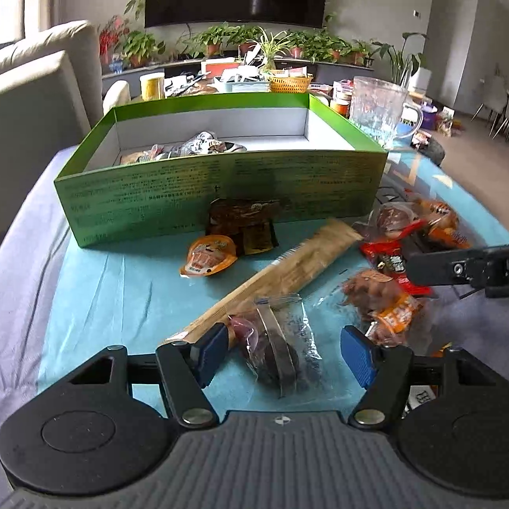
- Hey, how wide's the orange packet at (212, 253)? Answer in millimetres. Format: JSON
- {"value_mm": 34}
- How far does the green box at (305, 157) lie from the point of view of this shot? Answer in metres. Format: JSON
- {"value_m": 0.215}
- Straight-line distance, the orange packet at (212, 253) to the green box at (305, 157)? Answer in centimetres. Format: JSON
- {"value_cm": 10.0}
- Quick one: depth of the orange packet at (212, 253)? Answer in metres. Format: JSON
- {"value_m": 0.196}
